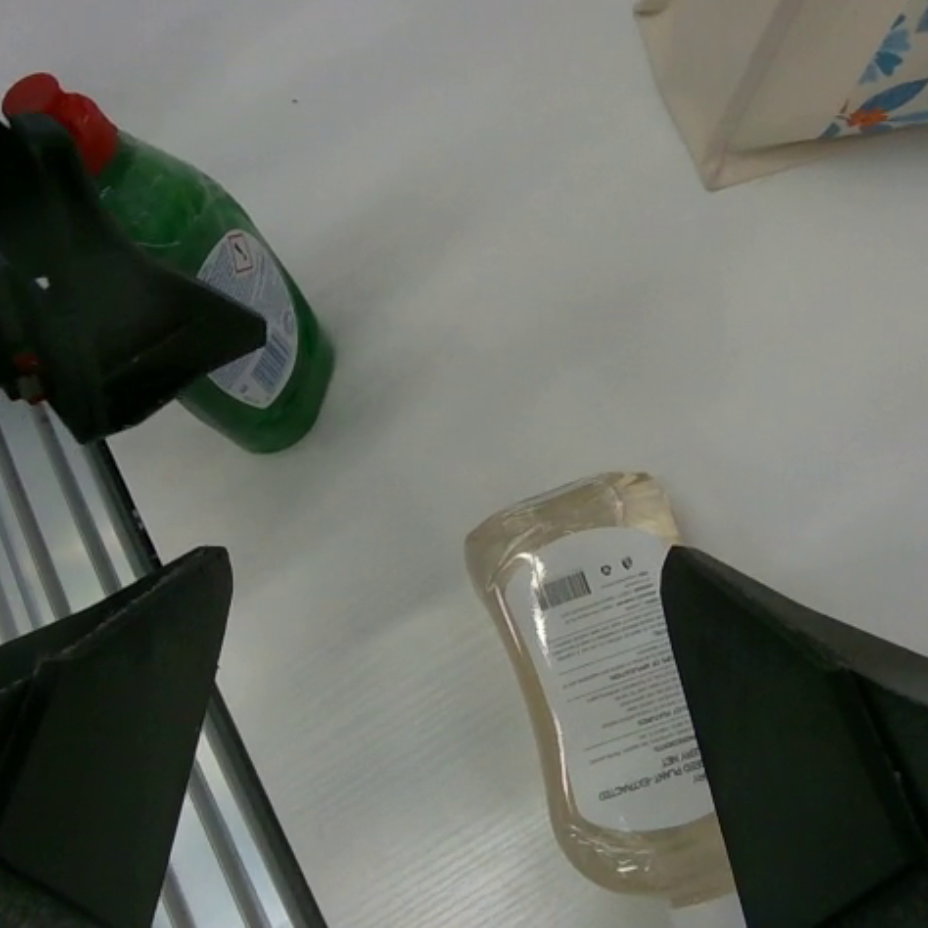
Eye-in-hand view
distance, fingertips to the red cap (mm) = 214
the bottle at column 263, row 400 distance along gripper axis (mm) = 183
the bottle at column 263, row 400 lateral side = left
